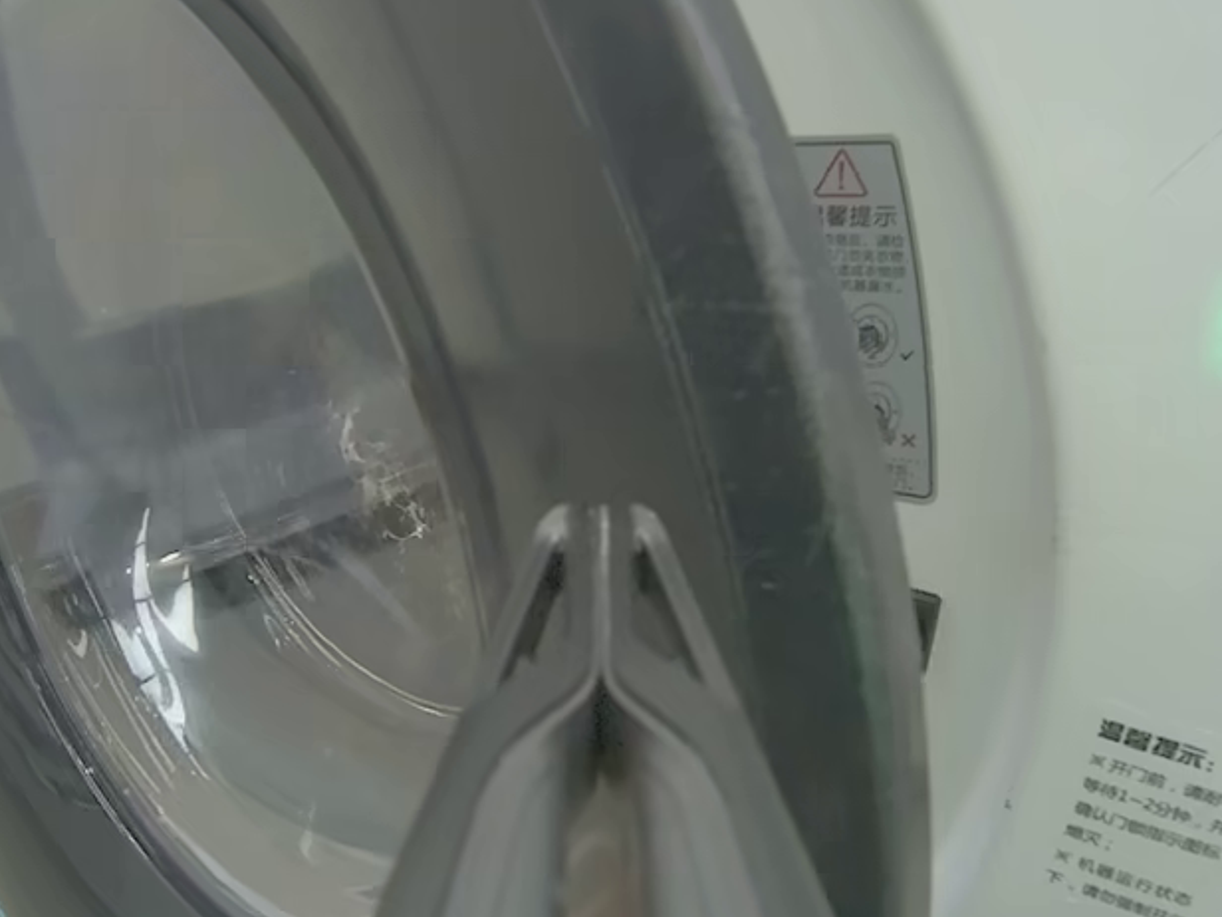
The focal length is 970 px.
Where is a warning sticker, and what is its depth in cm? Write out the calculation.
Location: (850, 163)
Opposite edges: (844, 140), (933, 455)
Span in the image = sqrt((933 - 844)^2 + (455 - 140)^2) = 327 px
Physical span ≈ 6.9 cm
Distance from the camera = focal length * physical span / span in the image = 970 * 6.9 / 327 = 20.5 cm
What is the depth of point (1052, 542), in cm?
20.0
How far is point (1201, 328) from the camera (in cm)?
16.7
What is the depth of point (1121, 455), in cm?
17.9
